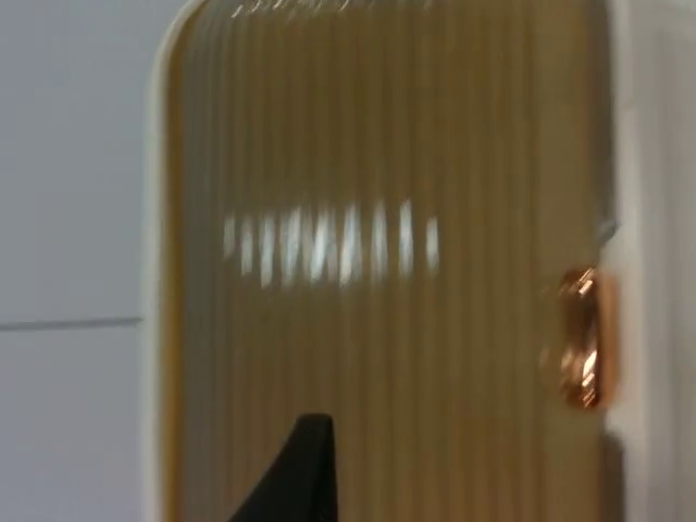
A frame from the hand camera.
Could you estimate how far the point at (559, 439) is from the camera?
232 mm.
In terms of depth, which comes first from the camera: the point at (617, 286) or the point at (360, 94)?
The point at (617, 286).
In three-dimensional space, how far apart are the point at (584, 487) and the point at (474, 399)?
47 mm.
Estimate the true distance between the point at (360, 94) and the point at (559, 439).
144 mm.
